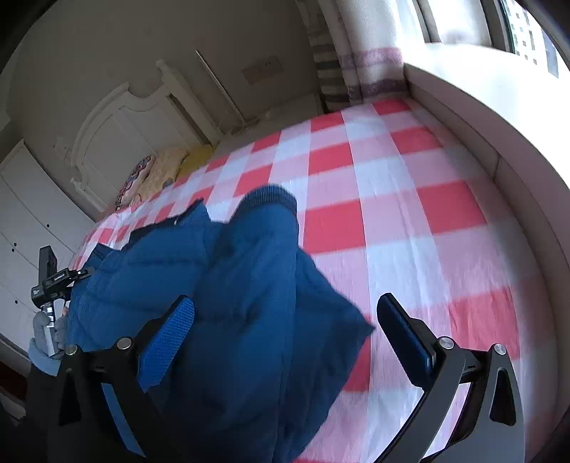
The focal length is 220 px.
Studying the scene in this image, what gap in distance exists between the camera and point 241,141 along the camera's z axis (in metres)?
0.816

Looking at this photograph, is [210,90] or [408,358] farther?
[210,90]

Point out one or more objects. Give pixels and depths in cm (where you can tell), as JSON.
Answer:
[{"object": "cream headboard", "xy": [117, 131], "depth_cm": 94.3}, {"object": "ribbed dark cuff", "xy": [274, 194]}, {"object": "large bed", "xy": [409, 220], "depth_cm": 16.0}, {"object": "blue quilted puffer jacket", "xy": [220, 285]}]

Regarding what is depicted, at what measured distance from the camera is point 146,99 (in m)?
0.817

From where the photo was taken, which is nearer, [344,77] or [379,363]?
[379,363]

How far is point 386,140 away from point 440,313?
0.206m

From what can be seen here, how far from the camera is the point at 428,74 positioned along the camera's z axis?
18.1 centimetres

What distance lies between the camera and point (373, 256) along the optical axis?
15.7 cm

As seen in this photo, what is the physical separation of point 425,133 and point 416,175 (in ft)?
0.271

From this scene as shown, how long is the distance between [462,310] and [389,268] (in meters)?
0.064

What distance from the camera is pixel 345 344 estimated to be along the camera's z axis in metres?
0.123

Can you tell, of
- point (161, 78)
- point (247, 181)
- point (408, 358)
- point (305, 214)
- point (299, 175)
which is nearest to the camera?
point (408, 358)

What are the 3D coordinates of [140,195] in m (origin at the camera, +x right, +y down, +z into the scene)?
(-0.711, -0.198, 0.885)

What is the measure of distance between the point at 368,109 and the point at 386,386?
358 mm

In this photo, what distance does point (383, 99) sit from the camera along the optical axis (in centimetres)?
29.8

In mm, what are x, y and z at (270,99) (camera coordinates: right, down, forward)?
(-76, -646, 898)

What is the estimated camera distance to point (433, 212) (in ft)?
0.501

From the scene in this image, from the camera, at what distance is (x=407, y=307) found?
124 millimetres
